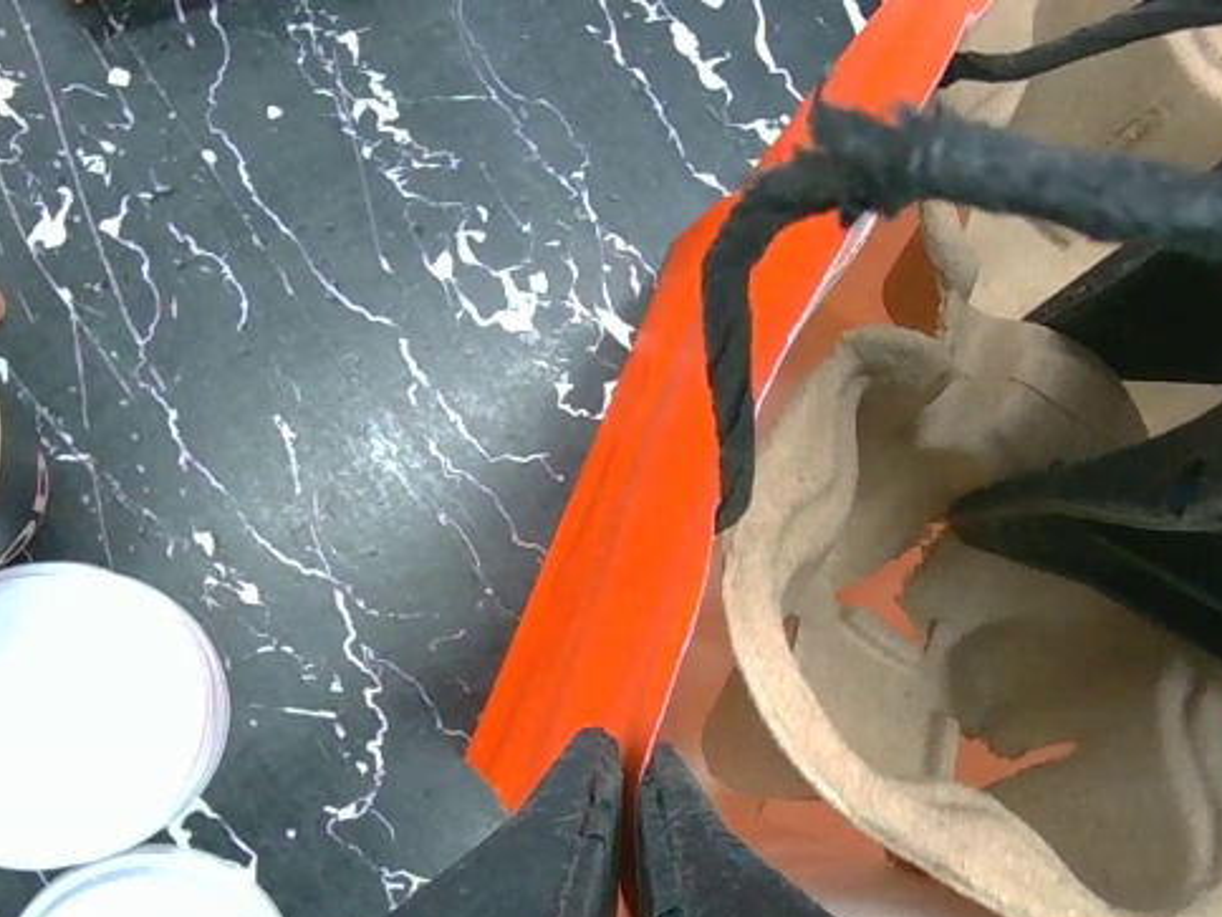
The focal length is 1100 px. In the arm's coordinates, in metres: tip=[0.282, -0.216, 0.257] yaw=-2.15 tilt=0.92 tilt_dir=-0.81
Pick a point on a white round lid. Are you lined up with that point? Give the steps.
White round lid: pixel (152, 898)
Where the gripper would land if it went straight down: (436, 673)
Gap right in the image ≈ -0.091 m
Gap up in the image ≈ -0.069 m
Image right, in the arm's axes = (cos(yaw), sin(yaw)) = (cos(-2.15), sin(-2.15)) = (-0.547, -0.837)
Image up, in the arm's axes = (-sin(yaw), cos(yaw)) = (0.837, -0.547)
Move = gap right × image right + gap up × image up = -0.091 × (-0.547, -0.837) + (-0.069) × (0.837, -0.547) = (-0.008, 0.114) m
New position = tip + move = (0.282, -0.216) + (-0.008, 0.114) = (0.274, -0.102) m
Distance to move = √((-0.008)² + 0.114²) = 0.114 m
Lined up (within 0.02 m)? 0.114 ≥ 0.02, so no
